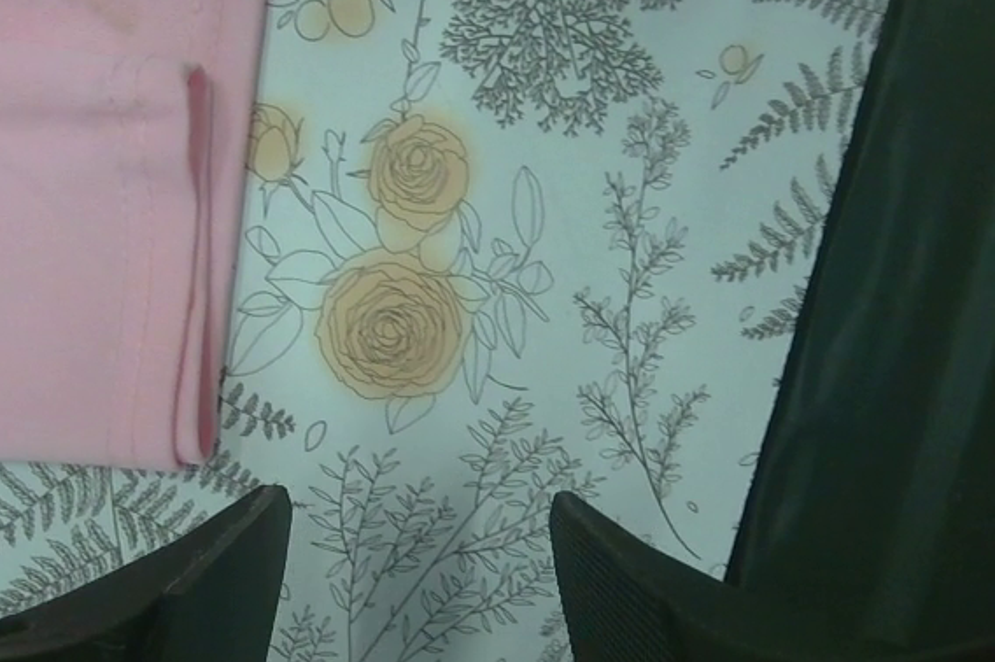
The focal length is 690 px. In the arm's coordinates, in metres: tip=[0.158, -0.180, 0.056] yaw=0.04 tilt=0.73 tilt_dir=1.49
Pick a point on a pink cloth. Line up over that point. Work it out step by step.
Pink cloth: pixel (62, 133)
Where the gripper would land: (399, 462)
Gap right in the picture: about -0.085 m
Gap up in the picture: about 0.085 m
Picture right, in the arm's axes = (cos(yaw), sin(yaw)) = (cos(0.04), sin(0.04)) = (0.999, 0.040)
Picture up, in the arm's axes = (-sin(yaw), cos(yaw)) = (-0.040, 0.999)
Move = gap right * picture right + gap up * picture up = -0.085 * (0.999, 0.040) + 0.085 * (-0.040, 0.999) = (-0.088, 0.082) m
Target = tip + move = (0.158, -0.180) + (-0.088, 0.082) = (0.070, -0.098) m
Distance to move = sqrt((-0.088)^2 + 0.082^2) = 0.120 m
Lined up before moving (within 0.02 m)? 0.120 >= 0.02, so no
